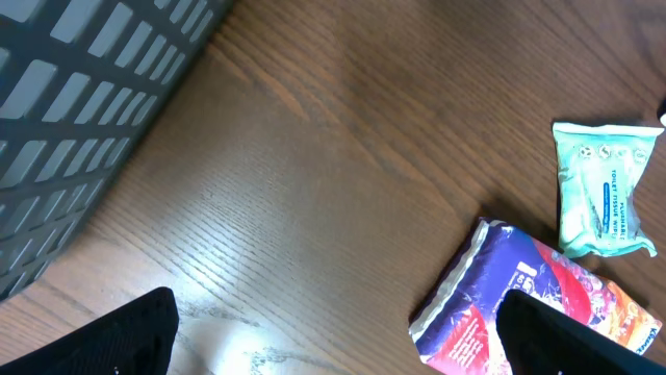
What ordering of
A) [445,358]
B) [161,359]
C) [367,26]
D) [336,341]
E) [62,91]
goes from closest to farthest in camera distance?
[161,359], [62,91], [445,358], [367,26], [336,341]

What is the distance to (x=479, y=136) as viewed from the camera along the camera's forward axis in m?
0.312

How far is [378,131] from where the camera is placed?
30.5cm

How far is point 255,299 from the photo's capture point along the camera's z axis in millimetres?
310

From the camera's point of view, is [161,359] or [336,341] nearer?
[161,359]

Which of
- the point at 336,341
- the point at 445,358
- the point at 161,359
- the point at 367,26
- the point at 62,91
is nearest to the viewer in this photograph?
the point at 161,359

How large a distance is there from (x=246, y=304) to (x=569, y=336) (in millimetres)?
286

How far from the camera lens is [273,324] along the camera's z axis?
314 mm

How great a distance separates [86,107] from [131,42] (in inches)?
1.72

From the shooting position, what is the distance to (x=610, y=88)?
0.316m

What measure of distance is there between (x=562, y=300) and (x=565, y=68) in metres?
0.208

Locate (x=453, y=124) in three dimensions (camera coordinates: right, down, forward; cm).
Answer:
(10.7, -5.8, 30.9)

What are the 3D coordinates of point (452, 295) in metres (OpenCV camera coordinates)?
(0.098, 0.090, 0.284)

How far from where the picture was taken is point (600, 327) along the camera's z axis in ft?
0.939

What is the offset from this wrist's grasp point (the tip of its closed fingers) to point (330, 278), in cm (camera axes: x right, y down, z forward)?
(-0.4, 5.0, 21.8)

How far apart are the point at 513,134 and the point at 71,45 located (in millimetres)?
328

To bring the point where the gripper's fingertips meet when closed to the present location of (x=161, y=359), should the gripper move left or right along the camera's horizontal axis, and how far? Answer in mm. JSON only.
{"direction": "left", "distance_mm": 45}

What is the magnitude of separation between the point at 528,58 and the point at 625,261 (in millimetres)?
224

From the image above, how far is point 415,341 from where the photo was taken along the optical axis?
28.8cm

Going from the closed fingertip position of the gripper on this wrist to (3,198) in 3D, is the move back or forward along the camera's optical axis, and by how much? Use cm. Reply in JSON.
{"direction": "forward", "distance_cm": 7.0}

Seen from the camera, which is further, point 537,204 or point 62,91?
point 537,204

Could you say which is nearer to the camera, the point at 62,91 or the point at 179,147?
the point at 62,91

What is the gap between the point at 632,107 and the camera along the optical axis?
319 mm

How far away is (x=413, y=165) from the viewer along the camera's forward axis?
310 millimetres

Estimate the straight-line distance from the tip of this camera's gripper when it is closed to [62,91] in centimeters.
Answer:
16.4

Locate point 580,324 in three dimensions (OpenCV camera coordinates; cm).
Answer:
(5.2, 2.9, 7.1)

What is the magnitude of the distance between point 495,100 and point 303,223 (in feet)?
0.687
